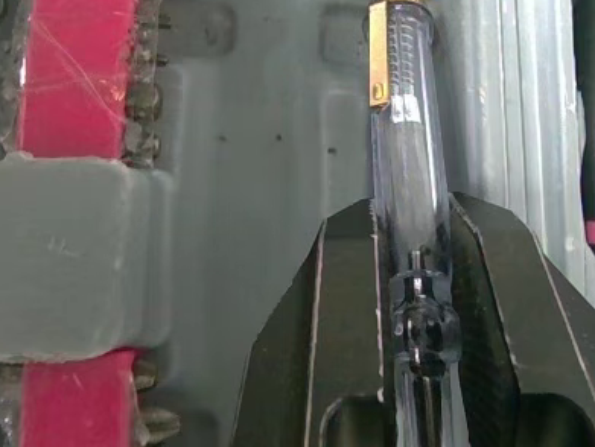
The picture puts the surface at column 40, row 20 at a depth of 9.9 centimetres.
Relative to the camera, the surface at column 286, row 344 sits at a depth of 6.7 centimetres.
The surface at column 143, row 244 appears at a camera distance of 10.0 centimetres.
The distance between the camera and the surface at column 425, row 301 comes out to 8.1 centimetres.
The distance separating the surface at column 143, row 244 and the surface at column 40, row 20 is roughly 4.0 centimetres.
